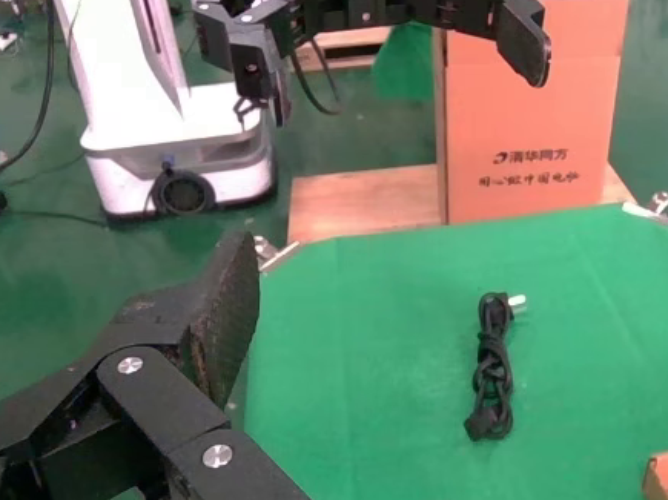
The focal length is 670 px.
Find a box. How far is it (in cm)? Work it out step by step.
Pixel: (521, 132)
Opposite edges: (437, 95), (616, 87)
Size in the image = √((616 − 437)² + (95 − 87)²) = 179 px
True size ≈ 43.3 cm
Distance from the camera = focal length × true size ÷ size in the image = 670 × 43.3 ÷ 179 = 162.1 cm
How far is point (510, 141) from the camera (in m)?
1.65
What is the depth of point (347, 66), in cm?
335.5
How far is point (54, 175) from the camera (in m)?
2.63
